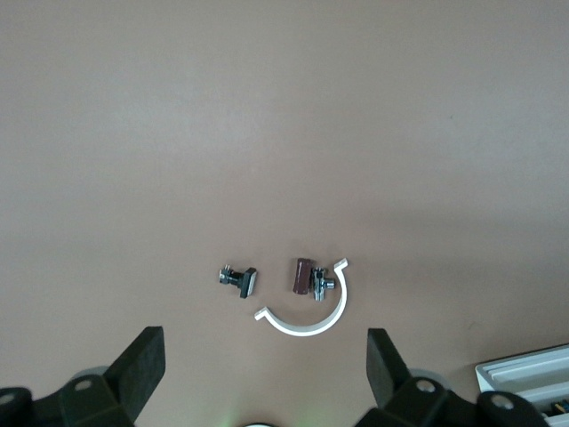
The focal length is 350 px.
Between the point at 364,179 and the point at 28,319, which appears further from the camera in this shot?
the point at 28,319

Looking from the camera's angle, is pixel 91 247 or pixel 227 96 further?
pixel 91 247

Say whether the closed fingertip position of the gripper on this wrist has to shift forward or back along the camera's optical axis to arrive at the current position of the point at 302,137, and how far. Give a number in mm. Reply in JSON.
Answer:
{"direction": "forward", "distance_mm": 436}

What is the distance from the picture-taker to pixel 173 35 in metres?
0.583

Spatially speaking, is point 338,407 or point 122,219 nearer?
point 122,219

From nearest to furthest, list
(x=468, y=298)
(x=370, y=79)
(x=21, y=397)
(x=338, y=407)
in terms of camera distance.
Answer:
(x=21, y=397)
(x=370, y=79)
(x=468, y=298)
(x=338, y=407)

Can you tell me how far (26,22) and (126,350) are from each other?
0.717 meters

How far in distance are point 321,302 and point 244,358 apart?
19.1 cm

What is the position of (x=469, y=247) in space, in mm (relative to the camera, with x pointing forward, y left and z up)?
(617, -329, -55)

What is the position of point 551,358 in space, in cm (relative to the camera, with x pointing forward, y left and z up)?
(62.1, -48.0, -25.5)

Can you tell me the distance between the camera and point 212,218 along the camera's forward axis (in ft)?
2.072

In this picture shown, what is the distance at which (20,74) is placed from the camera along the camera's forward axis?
60.5cm

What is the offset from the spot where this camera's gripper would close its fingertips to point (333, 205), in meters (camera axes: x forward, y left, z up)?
(0.452, -0.093, 0.084)

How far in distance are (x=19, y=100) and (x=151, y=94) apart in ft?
0.798

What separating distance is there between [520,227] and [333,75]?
424 mm

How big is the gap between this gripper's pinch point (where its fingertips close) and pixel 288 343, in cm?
53.2

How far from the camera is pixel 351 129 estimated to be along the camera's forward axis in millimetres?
593

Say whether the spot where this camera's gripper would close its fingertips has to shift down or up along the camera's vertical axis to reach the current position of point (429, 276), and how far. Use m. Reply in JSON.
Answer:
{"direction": "down", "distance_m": 0.046}

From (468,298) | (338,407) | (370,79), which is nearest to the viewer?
(370,79)

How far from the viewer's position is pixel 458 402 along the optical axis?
10.6 centimetres

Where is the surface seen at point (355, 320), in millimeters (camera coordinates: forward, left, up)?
(650, -128, -195)

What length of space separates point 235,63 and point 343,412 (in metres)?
0.689

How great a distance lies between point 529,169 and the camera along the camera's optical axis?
590 mm

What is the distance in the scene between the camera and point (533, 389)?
0.586 m

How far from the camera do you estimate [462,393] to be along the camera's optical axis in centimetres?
66.5

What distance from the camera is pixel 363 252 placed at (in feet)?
2.060

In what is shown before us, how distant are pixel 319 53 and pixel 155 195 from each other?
1.251 feet
